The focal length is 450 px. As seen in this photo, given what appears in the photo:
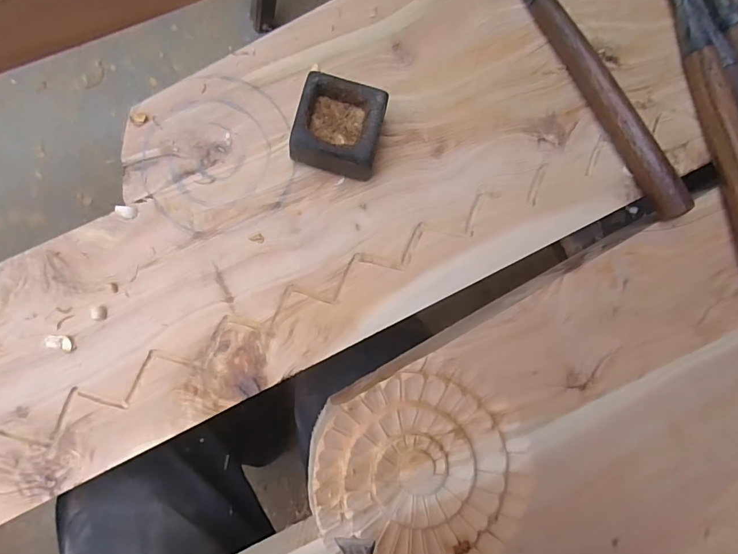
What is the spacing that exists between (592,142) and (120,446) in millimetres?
331

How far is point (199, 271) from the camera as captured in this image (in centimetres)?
25.1

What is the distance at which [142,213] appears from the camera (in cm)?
25.2

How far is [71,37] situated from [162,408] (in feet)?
0.825

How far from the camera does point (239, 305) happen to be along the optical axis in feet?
0.824

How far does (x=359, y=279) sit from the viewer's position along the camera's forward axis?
263mm

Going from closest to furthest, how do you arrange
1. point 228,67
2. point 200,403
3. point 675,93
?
point 200,403, point 228,67, point 675,93

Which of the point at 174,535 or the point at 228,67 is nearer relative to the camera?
the point at 228,67

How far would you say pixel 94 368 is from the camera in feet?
0.781

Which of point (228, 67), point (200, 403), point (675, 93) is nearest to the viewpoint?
point (200, 403)

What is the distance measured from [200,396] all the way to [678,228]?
30.2cm

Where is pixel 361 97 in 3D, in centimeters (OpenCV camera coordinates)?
(-0.5, -9.9, 25.1)

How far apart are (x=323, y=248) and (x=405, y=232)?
0.050 metres

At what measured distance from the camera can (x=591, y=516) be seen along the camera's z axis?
0.870 feet

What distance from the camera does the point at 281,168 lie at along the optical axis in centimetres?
26.7

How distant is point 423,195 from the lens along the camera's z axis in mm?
276

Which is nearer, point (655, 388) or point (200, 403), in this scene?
point (200, 403)

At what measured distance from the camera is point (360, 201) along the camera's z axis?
27.0cm

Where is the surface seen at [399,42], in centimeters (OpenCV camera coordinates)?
(1.8, -14.8, 28.8)

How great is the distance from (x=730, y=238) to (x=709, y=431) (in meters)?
0.118

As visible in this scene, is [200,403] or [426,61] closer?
[200,403]

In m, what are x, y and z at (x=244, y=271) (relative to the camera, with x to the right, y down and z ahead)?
(-0.073, -0.003, 0.255)

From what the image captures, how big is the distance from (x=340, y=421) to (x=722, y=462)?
0.226m
